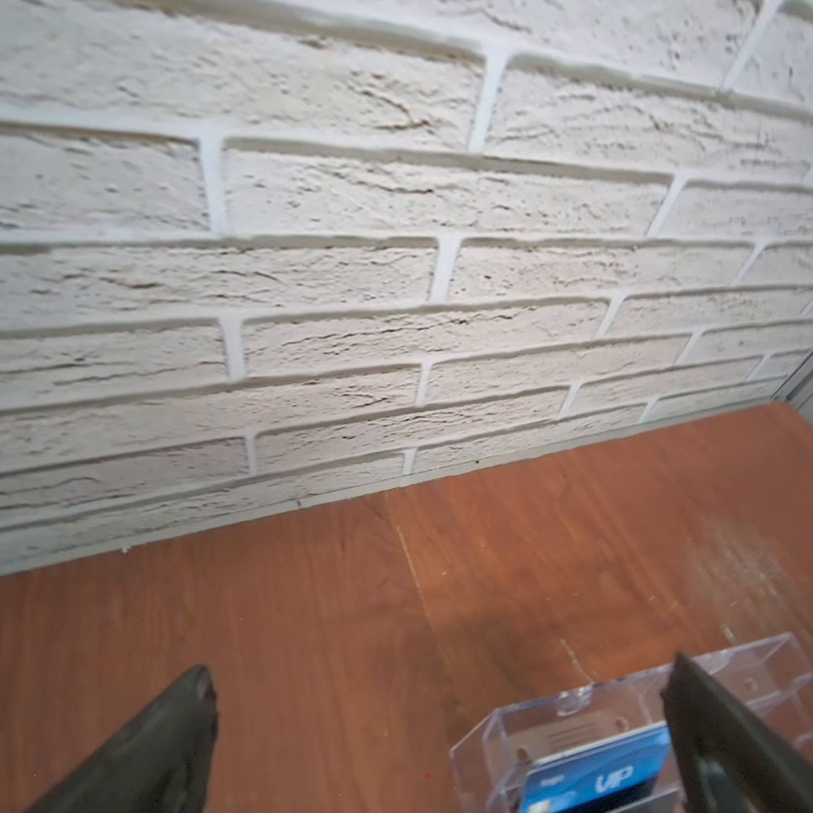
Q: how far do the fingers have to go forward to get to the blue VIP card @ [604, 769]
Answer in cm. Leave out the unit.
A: 6.5
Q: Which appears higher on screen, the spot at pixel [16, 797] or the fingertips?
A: the fingertips
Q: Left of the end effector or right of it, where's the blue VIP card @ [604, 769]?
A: right
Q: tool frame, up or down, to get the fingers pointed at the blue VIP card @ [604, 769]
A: down
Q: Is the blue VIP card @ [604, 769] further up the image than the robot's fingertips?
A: no
